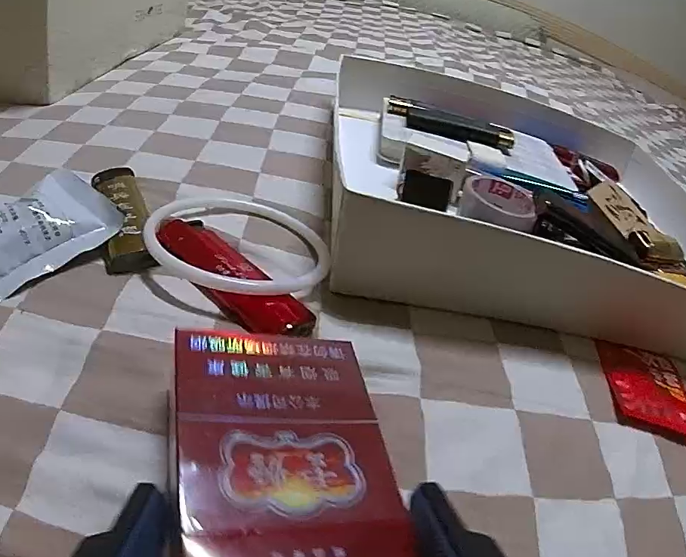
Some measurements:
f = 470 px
The point at 506,189 is more remote from the camera than the point at 330,456 by 15.4 cm.
The segment joining the point at 613,301 and the point at 194,360 has a length of 18.6 cm.
Looking through the camera, the point at 194,360 is about 11.9 cm away.
Between the point at 330,456 and the point at 66,199, the distance is 16.9 cm.
